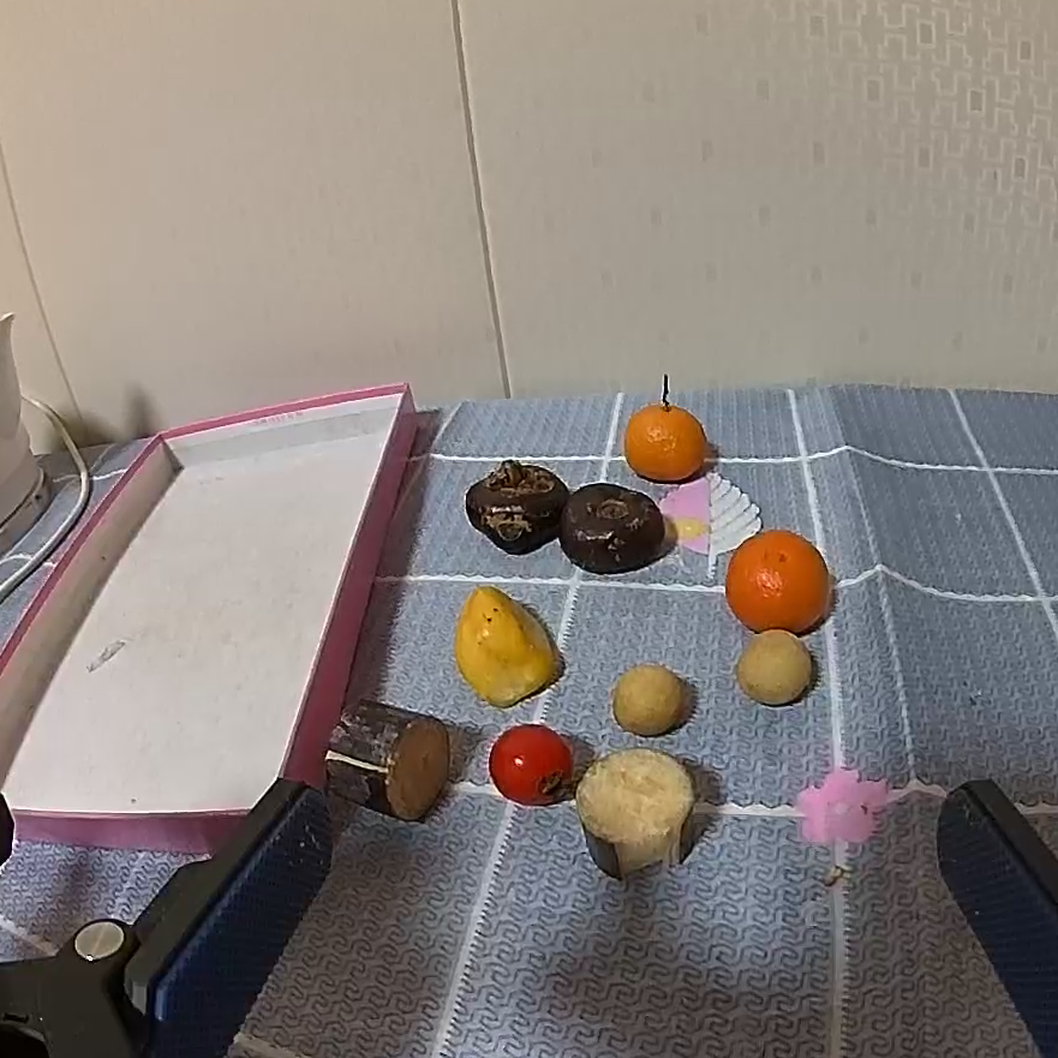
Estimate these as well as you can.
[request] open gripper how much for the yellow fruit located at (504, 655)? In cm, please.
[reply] 4.0
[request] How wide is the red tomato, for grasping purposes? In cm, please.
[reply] 2.6
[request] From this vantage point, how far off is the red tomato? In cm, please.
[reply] 21.5
